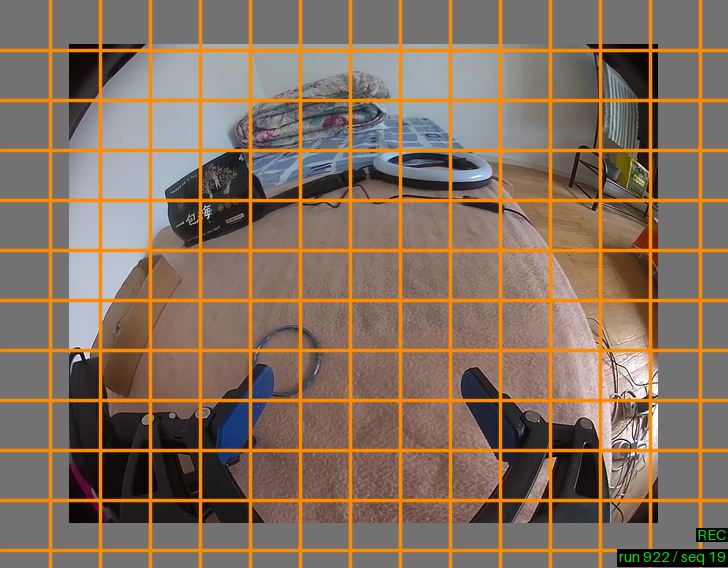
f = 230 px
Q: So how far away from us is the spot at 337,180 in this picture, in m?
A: About 0.39 m
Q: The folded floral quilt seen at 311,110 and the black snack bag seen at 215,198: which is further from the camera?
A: The folded floral quilt
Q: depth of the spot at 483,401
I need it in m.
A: About 0.08 m
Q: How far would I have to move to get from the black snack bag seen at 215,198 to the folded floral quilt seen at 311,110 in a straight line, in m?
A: About 0.77 m
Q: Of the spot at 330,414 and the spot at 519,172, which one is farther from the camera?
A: The spot at 519,172
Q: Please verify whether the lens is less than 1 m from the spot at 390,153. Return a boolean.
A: True
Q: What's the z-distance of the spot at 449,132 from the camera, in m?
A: About 1.12 m
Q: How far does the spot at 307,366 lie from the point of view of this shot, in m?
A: About 0.19 m
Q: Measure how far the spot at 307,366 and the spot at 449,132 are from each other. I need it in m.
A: About 1.61 m
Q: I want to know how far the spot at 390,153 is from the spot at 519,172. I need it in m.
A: About 1.32 m
